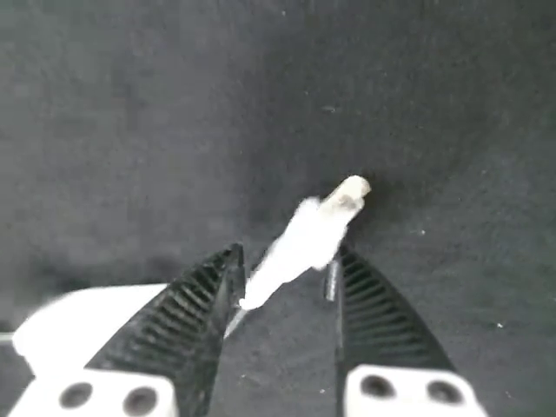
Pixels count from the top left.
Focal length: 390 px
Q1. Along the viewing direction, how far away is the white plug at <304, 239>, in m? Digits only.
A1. 0.123

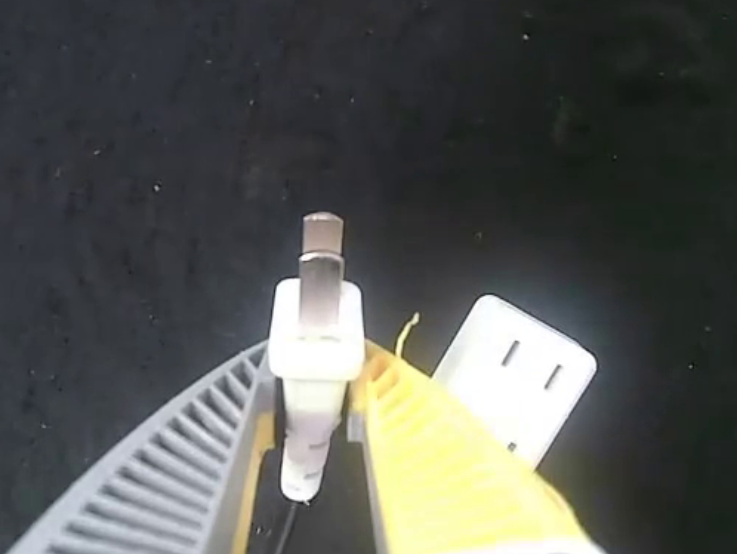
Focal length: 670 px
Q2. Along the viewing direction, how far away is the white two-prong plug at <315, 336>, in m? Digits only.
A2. 0.114

